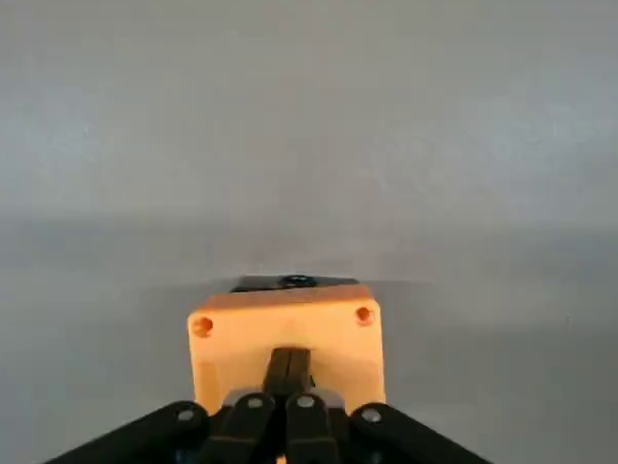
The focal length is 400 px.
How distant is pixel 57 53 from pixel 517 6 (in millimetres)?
259

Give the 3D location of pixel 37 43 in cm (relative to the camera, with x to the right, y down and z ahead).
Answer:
(-15.3, -10.6, 22.7)

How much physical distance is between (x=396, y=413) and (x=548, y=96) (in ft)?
0.684

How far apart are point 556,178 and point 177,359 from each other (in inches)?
9.75

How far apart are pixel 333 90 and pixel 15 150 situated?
7.32 inches

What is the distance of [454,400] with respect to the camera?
0.239 meters

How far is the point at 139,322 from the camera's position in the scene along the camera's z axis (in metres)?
0.239

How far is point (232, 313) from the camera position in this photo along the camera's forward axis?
15.8cm

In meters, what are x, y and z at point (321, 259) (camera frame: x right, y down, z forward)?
(0.008, 0.016, 0.234)

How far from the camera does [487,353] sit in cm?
23.7

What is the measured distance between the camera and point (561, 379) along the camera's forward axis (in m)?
0.237

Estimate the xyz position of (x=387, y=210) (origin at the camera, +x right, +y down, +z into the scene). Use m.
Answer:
(0.046, -0.012, 0.231)

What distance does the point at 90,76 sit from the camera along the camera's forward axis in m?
0.228

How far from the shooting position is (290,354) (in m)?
0.148

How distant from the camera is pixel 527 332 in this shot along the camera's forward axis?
0.236 meters

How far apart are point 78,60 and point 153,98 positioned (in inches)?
1.86

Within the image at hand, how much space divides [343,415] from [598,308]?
0.673 ft

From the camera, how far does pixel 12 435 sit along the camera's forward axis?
245 mm
